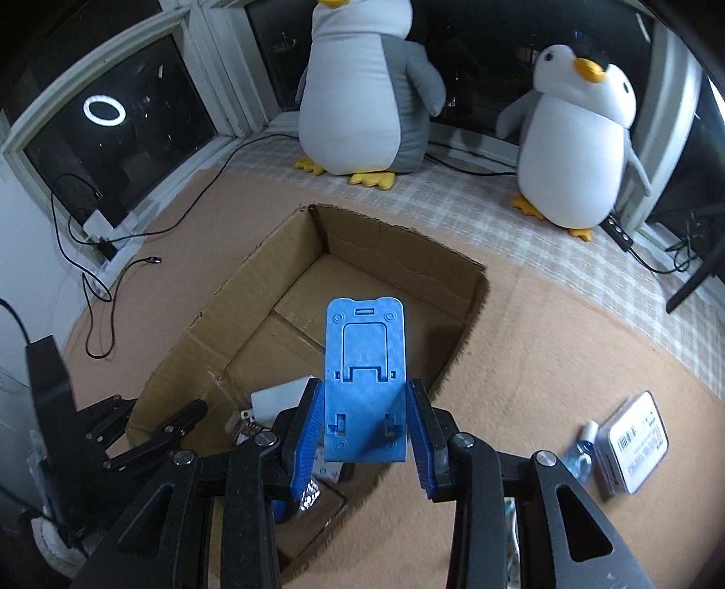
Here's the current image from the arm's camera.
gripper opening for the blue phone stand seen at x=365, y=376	3.6cm
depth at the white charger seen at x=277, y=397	17.6cm
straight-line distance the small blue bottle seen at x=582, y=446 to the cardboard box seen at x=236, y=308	30.2cm
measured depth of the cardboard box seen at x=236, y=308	21.7cm
